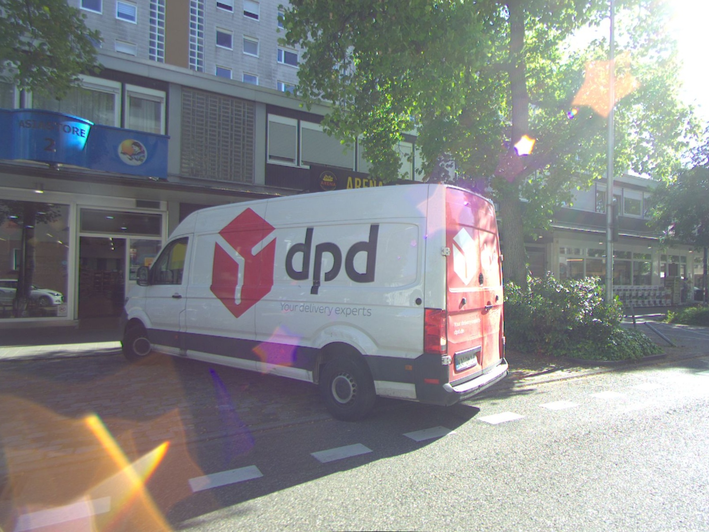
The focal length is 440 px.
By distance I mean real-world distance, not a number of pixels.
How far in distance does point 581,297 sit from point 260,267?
22.1 ft

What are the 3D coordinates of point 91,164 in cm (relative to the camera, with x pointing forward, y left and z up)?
(1030, 594, 221)

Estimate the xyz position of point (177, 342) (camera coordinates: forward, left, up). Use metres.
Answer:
(6.74, 2.65, -1.11)

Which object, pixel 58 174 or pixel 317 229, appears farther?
pixel 58 174

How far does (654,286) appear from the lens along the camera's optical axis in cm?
2489

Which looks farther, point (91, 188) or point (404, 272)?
point (91, 188)

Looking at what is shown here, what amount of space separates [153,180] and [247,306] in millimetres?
6731

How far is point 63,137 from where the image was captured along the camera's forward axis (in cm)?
976

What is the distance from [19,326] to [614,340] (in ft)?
43.6

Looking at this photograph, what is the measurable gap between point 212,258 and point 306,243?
1.79 meters

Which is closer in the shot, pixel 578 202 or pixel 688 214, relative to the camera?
pixel 688 214

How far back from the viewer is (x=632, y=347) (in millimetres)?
8184

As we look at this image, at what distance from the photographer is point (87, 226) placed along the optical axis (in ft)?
40.8

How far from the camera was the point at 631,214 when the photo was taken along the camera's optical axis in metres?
24.4

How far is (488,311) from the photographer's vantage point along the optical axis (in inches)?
204

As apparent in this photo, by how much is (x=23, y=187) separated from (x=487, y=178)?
11461 millimetres

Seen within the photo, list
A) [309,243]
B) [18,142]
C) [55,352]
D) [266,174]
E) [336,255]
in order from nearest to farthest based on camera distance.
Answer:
1. [336,255]
2. [309,243]
3. [55,352]
4. [18,142]
5. [266,174]

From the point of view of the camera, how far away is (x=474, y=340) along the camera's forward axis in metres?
4.82

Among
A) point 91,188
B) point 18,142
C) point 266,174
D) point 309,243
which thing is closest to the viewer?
point 309,243

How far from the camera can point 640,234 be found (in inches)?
834

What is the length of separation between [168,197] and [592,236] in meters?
19.8

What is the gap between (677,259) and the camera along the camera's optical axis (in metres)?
26.8

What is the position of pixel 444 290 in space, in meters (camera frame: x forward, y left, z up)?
(4.33, -0.91, -0.23)
